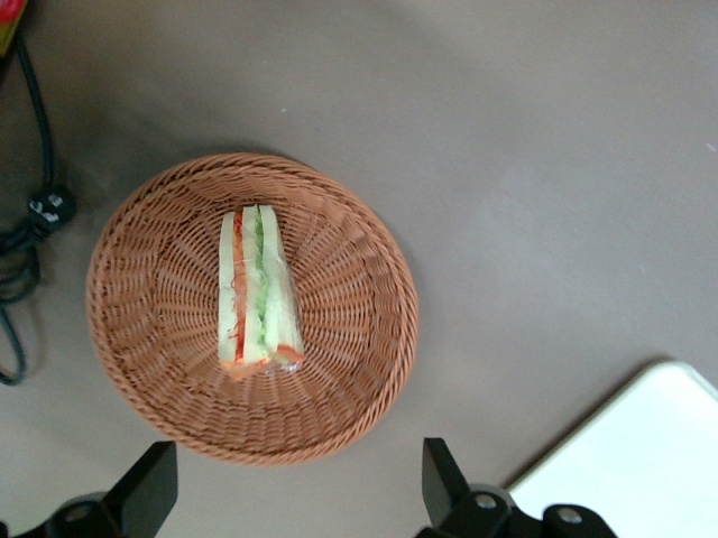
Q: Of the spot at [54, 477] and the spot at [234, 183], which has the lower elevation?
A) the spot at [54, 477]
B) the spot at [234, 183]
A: A)
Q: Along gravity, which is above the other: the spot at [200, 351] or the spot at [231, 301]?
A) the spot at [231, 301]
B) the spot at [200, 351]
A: A)
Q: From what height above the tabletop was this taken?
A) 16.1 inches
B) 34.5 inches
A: A)
